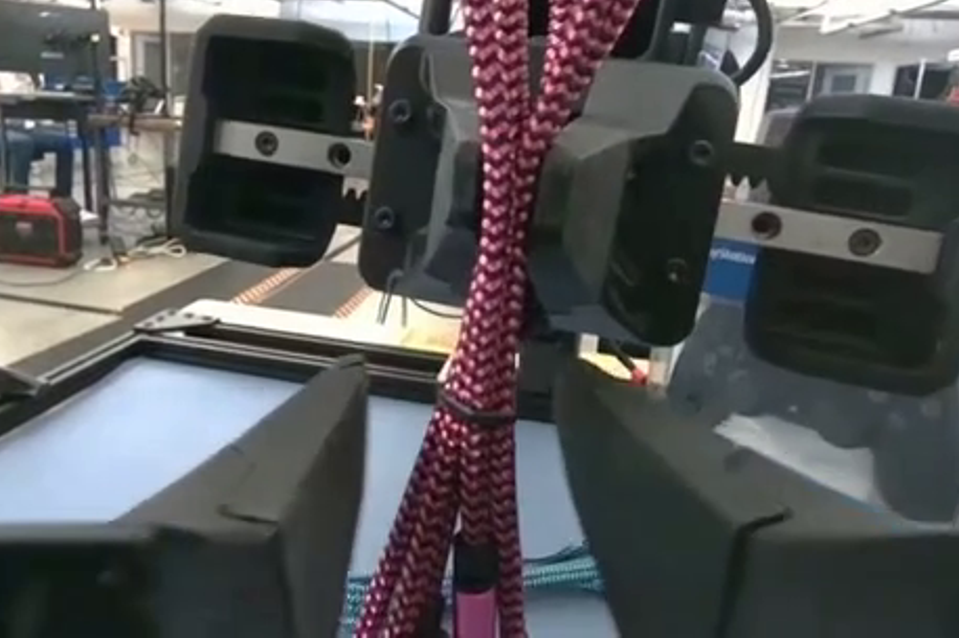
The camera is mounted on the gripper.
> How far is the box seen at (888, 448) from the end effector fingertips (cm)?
Roughly 34.5 cm
